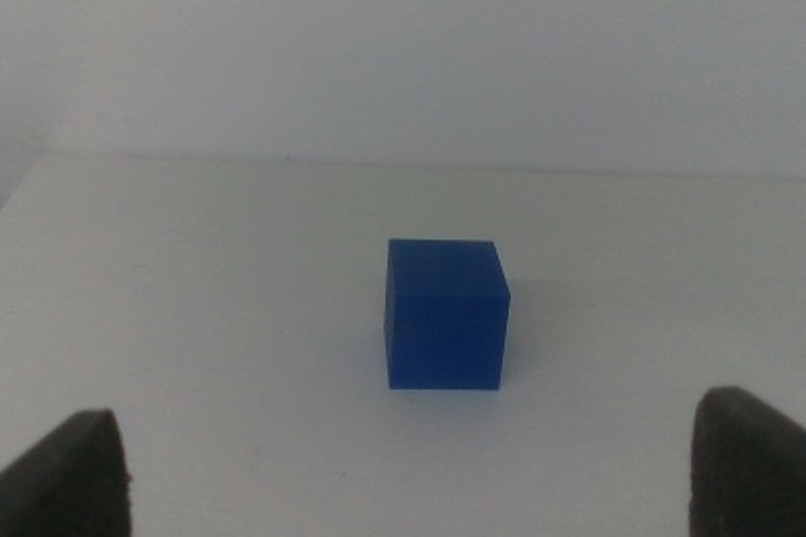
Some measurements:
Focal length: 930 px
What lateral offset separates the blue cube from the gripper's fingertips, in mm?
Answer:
22 right
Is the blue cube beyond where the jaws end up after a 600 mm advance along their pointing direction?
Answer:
no
